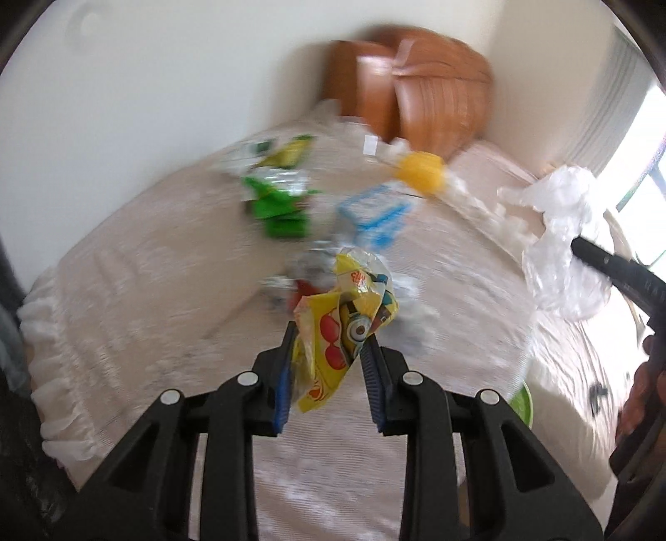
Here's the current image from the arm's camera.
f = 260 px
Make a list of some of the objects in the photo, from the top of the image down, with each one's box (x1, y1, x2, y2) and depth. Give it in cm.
brown leather chair: [323, 27, 493, 160]; 56.7 cm
blue and white package: [336, 183, 414, 252]; 24.9 cm

